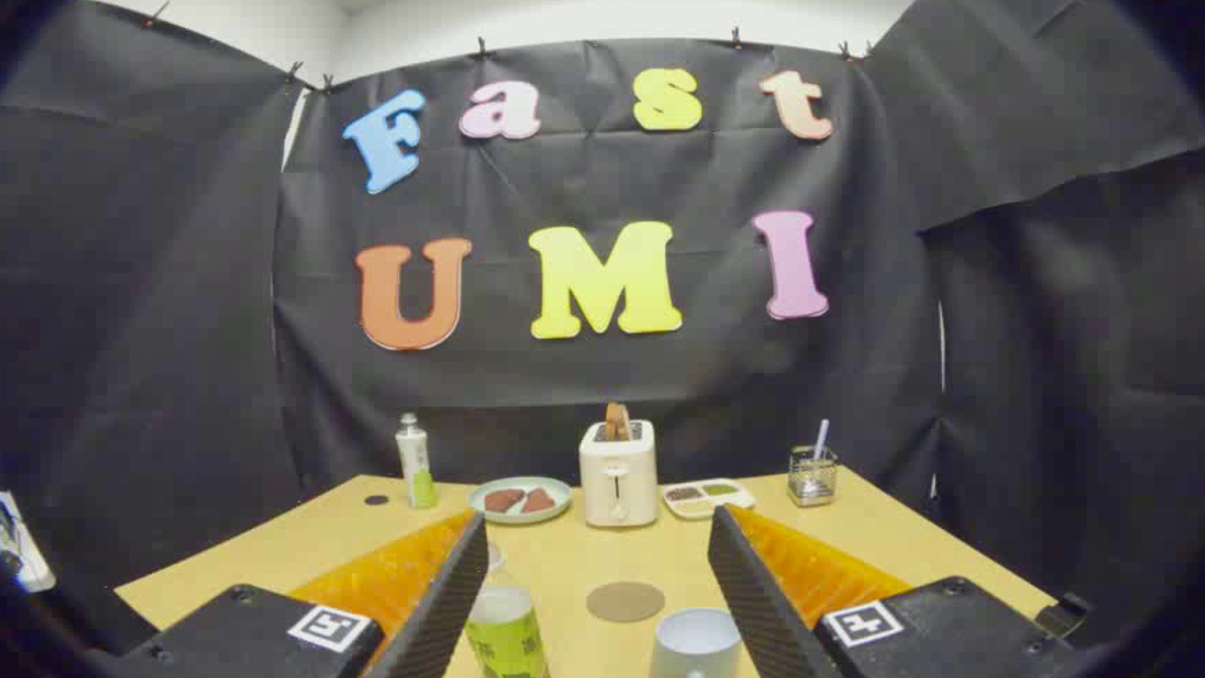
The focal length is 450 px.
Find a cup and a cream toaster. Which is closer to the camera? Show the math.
Cup: at (696, 652), depth: about 25.2 cm
Cream toaster: at (618, 475), depth: about 66.1 cm
Compare the depths: 25.2 < 66.1
Closer: cup
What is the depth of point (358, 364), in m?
1.016
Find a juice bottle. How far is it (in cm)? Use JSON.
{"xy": [505, 635], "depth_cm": 25.7}
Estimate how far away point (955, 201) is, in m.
0.751
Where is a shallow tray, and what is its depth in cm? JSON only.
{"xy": [707, 499], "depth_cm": 73.8}
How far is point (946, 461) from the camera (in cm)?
84.1
